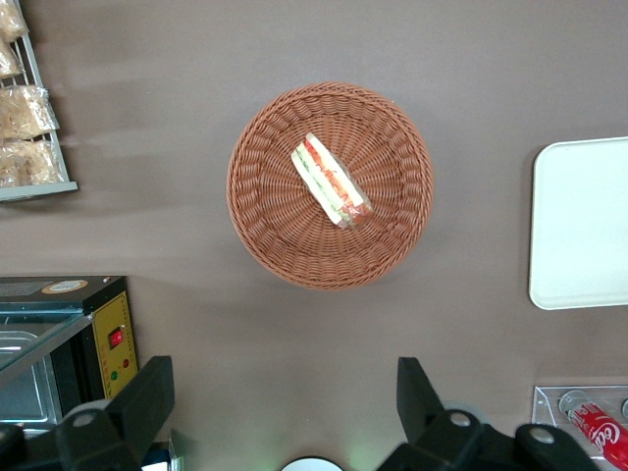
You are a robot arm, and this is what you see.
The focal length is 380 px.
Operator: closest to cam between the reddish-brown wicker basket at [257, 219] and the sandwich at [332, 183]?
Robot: Closer: the sandwich
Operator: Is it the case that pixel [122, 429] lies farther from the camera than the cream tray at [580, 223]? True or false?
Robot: False
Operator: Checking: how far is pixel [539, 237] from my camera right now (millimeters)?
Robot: 598 millimeters from the camera.
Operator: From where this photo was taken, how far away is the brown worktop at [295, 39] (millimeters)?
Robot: I'd say 550 millimeters.
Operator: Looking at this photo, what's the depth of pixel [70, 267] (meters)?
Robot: 0.641 meters, roughly.
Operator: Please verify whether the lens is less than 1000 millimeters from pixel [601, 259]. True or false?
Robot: True
